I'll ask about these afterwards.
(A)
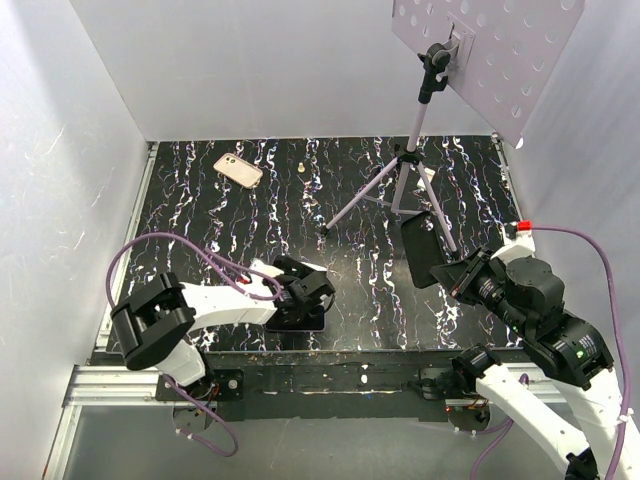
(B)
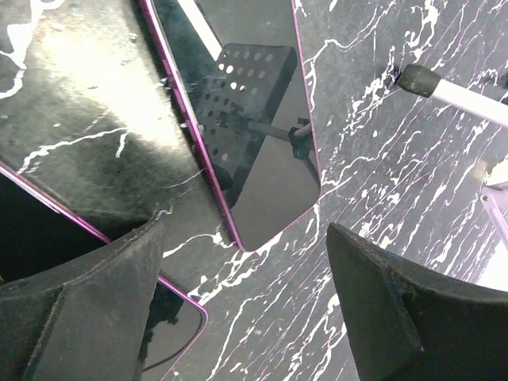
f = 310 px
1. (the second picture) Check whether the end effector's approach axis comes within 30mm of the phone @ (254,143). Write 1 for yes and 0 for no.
1
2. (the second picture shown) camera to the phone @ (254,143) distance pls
171mm
